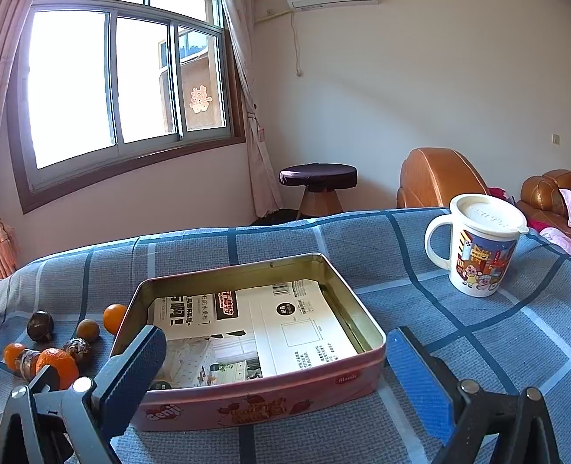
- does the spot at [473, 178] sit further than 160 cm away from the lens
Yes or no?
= No.
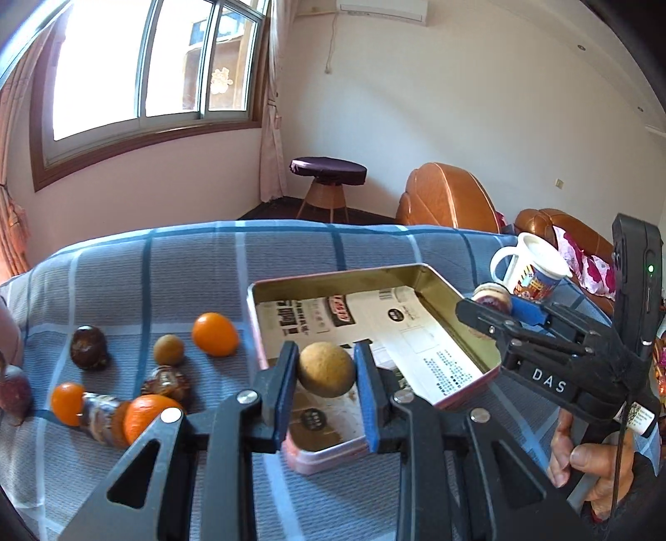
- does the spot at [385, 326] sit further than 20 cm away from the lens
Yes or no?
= Yes.
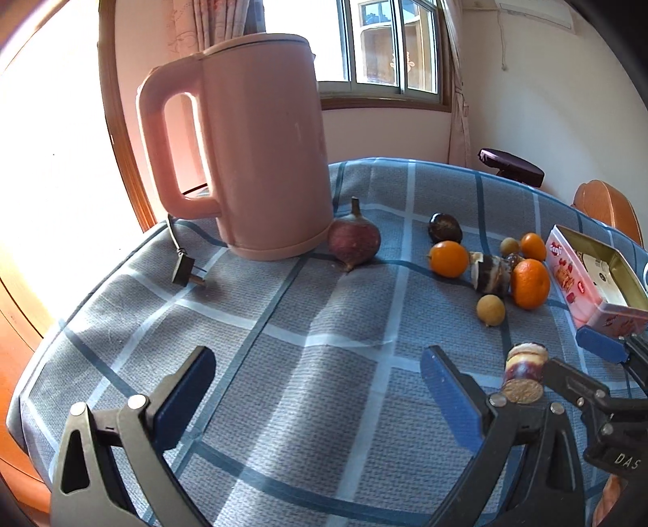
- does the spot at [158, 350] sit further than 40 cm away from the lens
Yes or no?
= No.
